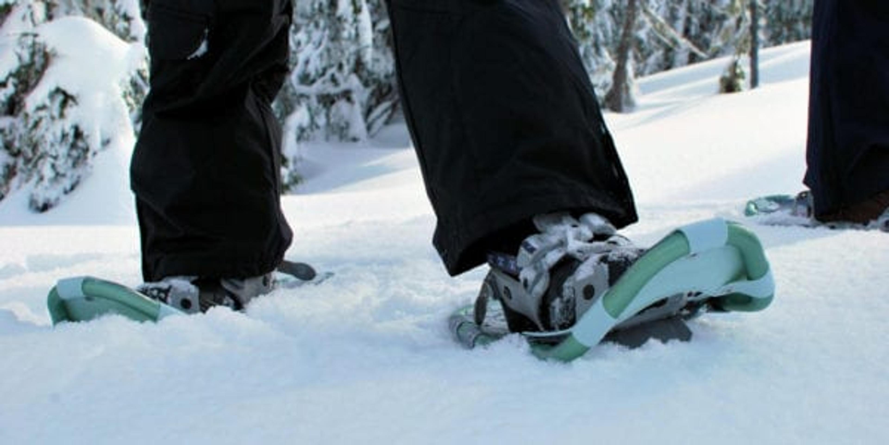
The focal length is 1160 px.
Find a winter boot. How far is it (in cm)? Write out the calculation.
Pixel: (555, 272)
Opposite edges: (476, 319), (623, 237)
Span in pixels = √((623 − 476)² + (319 − 237)²) = 168 px
Actual span ≈ 24.0 cm
Distance from the camera = focal length × actual span ÷ span in pixels = 1160 × 24.0 ÷ 168 = 165.7 cm
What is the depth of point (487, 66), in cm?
172.7
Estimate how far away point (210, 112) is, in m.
2.165
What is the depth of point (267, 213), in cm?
221.8
